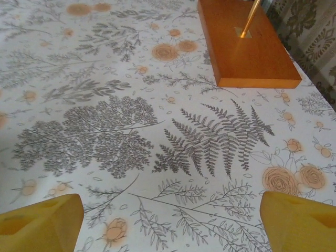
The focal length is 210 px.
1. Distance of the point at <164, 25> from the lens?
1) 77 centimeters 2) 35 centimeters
2
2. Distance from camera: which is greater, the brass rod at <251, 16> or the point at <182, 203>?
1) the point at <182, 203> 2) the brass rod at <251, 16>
2
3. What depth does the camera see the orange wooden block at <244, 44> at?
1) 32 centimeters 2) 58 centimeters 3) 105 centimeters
1
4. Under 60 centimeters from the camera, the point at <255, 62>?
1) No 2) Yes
2
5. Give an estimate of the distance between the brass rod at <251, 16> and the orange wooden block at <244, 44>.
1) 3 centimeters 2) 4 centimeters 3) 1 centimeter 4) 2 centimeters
2
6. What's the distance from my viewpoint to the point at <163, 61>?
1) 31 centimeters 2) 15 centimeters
1
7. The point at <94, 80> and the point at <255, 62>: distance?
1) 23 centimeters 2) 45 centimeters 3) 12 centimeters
1
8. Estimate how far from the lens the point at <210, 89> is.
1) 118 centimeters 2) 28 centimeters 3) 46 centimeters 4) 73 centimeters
2
